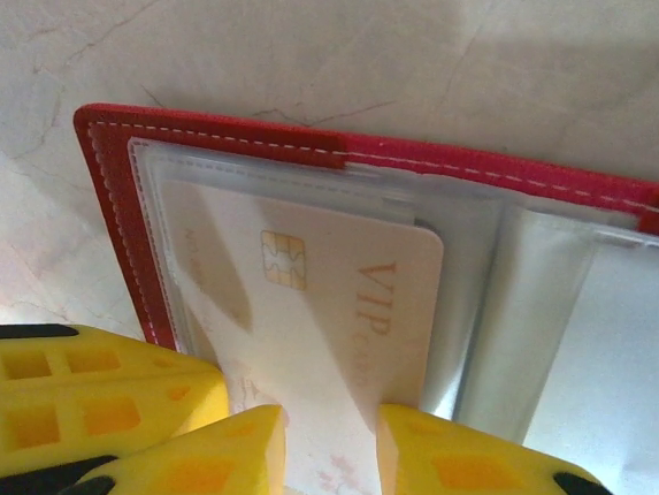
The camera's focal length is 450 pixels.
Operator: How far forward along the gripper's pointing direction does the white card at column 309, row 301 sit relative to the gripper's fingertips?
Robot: 6 mm
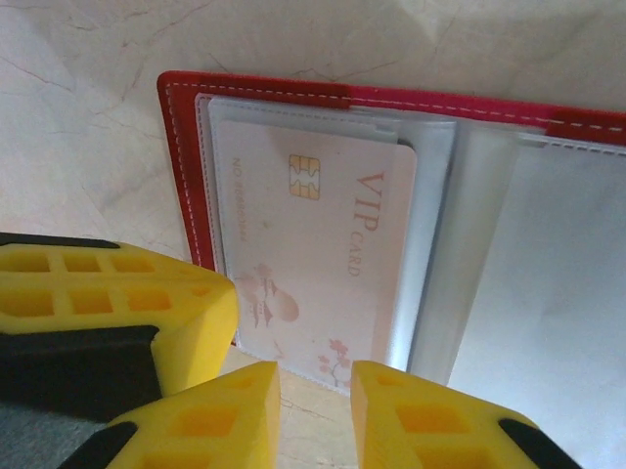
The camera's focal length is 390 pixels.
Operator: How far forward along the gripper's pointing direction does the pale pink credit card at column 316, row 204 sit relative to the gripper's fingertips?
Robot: 28 mm
